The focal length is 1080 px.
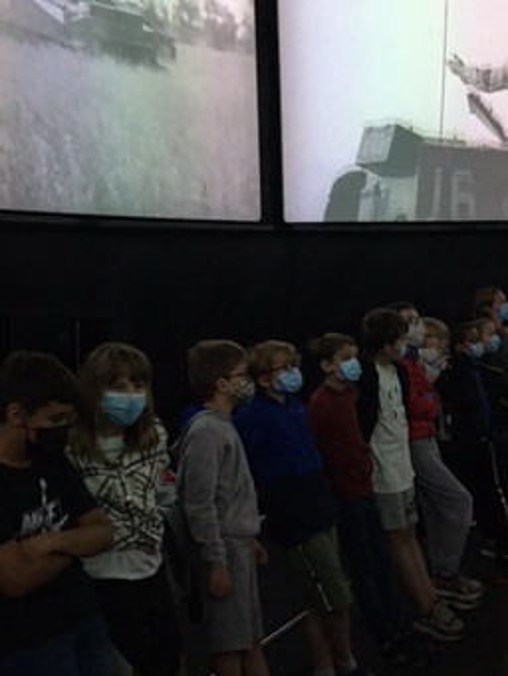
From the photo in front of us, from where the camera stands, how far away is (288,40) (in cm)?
883

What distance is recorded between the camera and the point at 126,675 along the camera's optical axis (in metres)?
3.55

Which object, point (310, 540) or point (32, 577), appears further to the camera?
point (310, 540)

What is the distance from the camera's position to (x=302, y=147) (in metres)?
8.95

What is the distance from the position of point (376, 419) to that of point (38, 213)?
2.66m

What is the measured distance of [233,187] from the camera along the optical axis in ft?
27.8

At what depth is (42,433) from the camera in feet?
9.90

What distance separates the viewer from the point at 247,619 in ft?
13.3

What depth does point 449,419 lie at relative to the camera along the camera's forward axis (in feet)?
22.1

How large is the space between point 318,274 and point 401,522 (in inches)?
146

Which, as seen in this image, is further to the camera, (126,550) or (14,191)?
(14,191)

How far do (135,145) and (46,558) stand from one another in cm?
509

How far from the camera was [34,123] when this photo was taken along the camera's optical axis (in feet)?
22.3

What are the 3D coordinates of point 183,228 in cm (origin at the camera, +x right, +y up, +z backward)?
(-51, 79, -785)

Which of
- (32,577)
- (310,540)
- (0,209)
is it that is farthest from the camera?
(0,209)

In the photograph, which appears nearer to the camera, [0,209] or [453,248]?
[0,209]

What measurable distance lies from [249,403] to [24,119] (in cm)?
304

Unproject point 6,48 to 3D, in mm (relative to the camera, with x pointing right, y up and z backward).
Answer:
(-1499, 1762, -6588)

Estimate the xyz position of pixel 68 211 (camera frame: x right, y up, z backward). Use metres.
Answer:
(-1.20, 0.83, -7.06)

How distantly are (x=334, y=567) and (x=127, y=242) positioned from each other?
349 cm

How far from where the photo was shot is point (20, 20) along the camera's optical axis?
6661 mm

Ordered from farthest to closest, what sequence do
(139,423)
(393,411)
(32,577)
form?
(393,411) → (139,423) → (32,577)

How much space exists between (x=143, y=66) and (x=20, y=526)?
5.25 m
